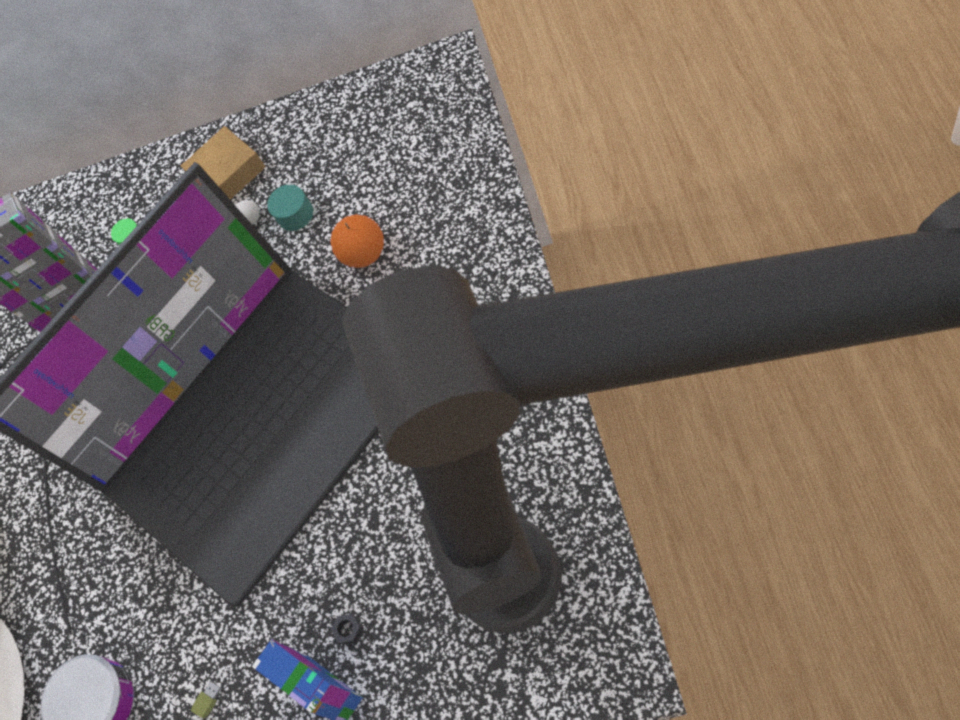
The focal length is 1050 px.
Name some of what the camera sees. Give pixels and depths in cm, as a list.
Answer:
- nut [340,625]: 101.9 cm

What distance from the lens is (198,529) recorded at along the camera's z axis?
1.09 metres

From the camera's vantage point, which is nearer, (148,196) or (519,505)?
(519,505)

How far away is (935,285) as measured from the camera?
0.61 m

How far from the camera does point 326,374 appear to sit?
113.5 centimetres

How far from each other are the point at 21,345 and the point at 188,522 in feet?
1.16

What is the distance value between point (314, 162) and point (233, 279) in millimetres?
216

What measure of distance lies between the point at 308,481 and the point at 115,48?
61.3cm

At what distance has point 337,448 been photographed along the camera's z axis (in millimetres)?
1095

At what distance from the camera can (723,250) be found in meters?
1.81

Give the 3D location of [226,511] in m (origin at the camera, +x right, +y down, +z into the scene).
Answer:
(-0.264, 0.158, 1.095)

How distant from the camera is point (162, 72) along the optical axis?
1342 millimetres

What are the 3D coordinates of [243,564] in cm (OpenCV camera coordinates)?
(-24.0, 20.8, 106.5)

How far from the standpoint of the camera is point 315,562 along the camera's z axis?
1.06 m

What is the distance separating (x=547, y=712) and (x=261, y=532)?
0.34 meters

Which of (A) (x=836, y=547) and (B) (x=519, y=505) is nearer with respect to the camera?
(B) (x=519, y=505)

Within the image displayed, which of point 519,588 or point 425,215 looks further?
point 425,215

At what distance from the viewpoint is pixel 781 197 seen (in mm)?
1825
